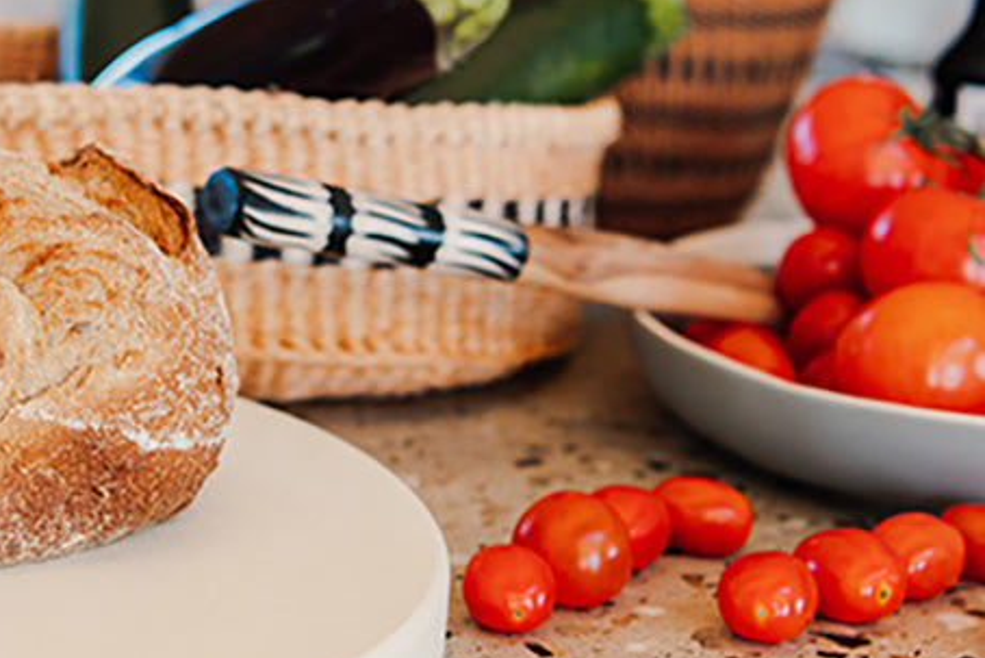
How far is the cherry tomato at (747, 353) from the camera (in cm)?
83.7
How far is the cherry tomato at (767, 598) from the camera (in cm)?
66.6
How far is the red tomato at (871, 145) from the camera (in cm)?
91.5
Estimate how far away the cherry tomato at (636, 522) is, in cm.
72.5
